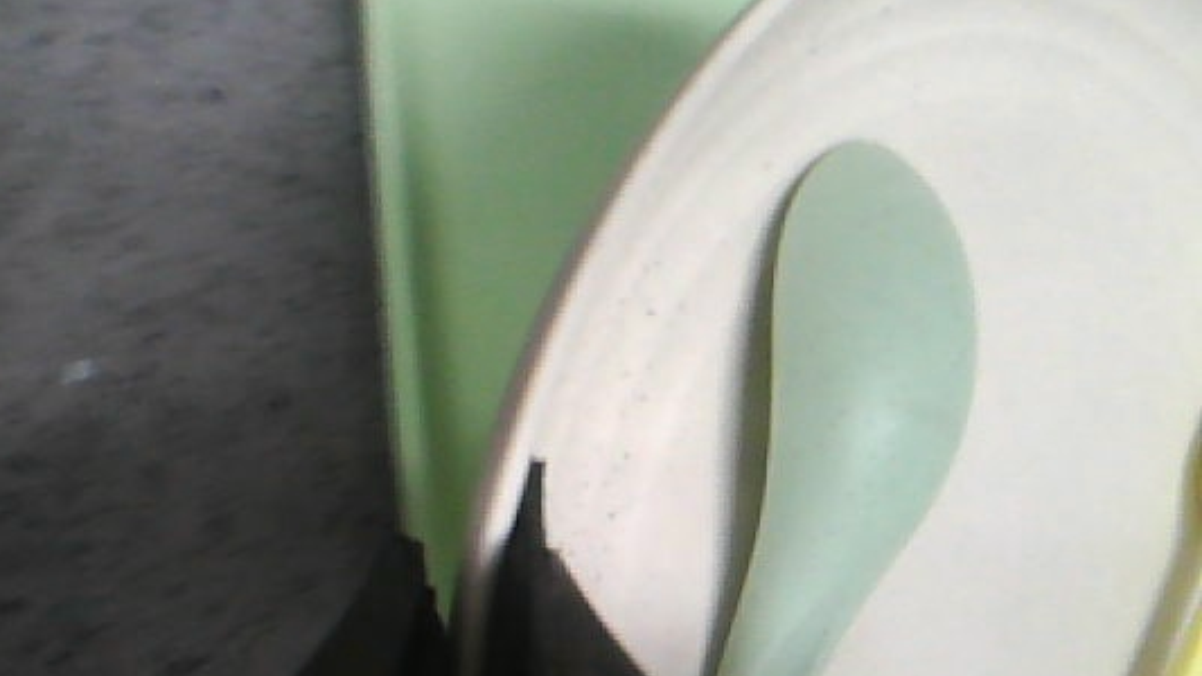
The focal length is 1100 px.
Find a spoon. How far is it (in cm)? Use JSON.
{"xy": [873, 316], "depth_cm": 18.3}
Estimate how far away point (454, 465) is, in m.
0.23
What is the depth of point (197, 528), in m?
0.20
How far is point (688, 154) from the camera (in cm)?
14.5
